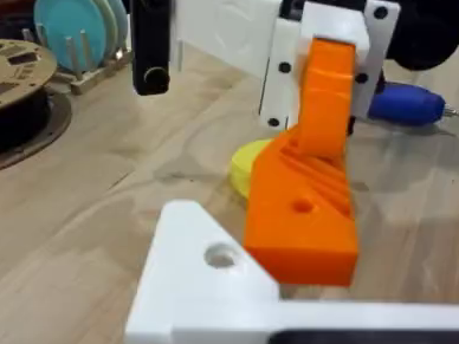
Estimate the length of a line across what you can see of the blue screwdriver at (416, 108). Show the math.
Actual size ≈ 4.6 cm
Opposite edges: (413, 125), (421, 87)
Size in the image = √((421 - 413)² + (125 - 87)²) = 39 px
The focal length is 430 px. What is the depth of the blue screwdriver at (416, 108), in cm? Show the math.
Depth = focal length × actual size / size in the image = 430 × 4.6 / 39 = 50.7 cm
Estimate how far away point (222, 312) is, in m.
0.122
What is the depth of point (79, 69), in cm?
58.3
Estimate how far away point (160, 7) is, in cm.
31.2
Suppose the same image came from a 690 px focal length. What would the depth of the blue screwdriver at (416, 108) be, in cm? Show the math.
Depth = focal length × actual size / size in the image = 690 × 4.6 / 39 = 81.4 cm
